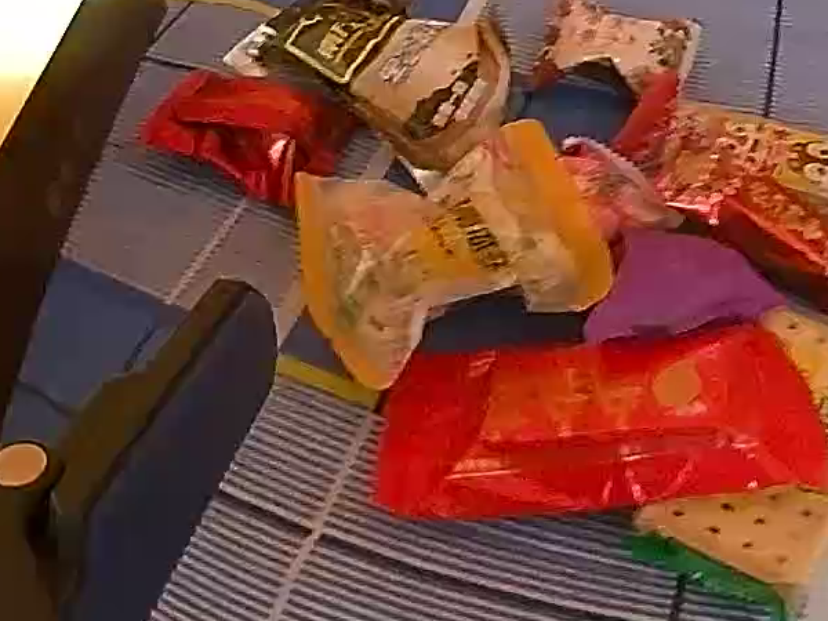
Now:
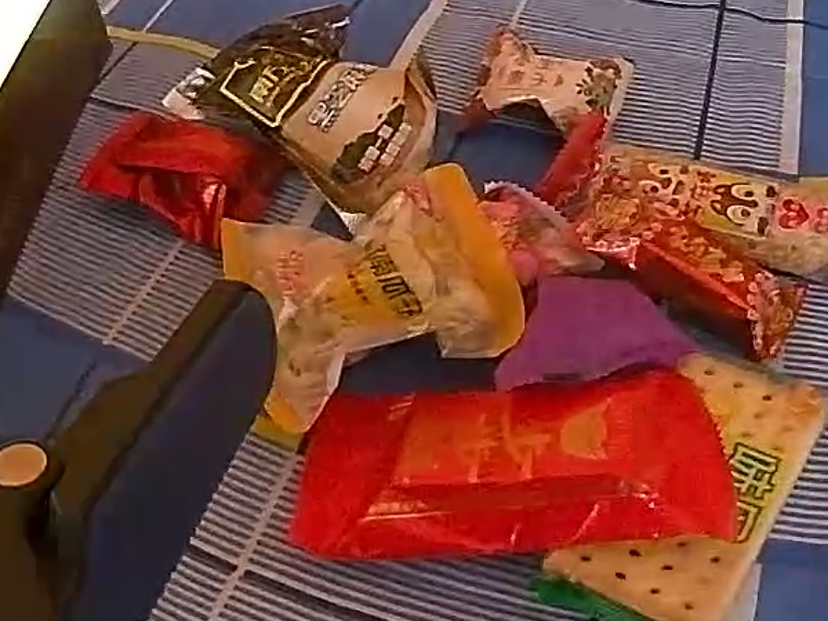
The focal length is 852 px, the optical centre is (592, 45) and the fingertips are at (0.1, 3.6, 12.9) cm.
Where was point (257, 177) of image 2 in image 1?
[326, 134]
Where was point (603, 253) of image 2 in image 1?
[684, 208]
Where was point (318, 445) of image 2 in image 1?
[397, 402]
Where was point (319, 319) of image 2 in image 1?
[399, 273]
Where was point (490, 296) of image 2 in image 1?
[574, 249]
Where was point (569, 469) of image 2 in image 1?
[661, 422]
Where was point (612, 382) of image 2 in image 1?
[700, 336]
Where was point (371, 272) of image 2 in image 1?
[456, 225]
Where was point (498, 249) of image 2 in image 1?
[580, 203]
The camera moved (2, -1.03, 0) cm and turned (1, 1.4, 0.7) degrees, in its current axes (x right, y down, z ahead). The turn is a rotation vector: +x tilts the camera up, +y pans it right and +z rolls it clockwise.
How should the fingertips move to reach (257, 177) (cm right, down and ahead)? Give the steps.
Match in image 1: (326, 134)
Lens distortion: too large to triangulate
Depth by eye ≈ 30.2 cm
Right of the camera ≈ -12.7 cm
Down from the camera ≈ 5.0 cm
Offset = (right, down, depth) - fingertips = (-12.7, 5.0, 30.2) - (0.1, 3.6, 12.9) = (-12.8, 1.4, 17.3) cm
Between the fingers? no
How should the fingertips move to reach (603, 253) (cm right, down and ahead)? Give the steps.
Match in image 1: (684, 208)
Lens distortion: small
Corrected for the turn = (684, 208) rotated by (-1, -1.4, -0.7) degrees = (665, 222)
Shift in x = 665 - 603 = 62 px
Pixels from centre = 665 - 592 = 73 px
Depth = (focal length * move right - pixels from centre * move ahead) / shift = (852 * 2 - 73 * 0) / 62 = (1704 - 0) / 62 = 1704 / 62 = 27.5 cm
Right of the camera = (x - centre x) * depth / focal length = (603 - 592) * 27.5 / 852 = 0.4 cm
Down from the camera = (y - centre y) * depth / focal length = (253 - 45) * 27.5 / 852 = 6.7 cm
Offset = (right, down, depth) - fingertips = (0.4, 6.7, 27.5) - (0.1, 3.6, 12.9) = (0.3, 3.1, 14.6) cm
Between the fingers? no
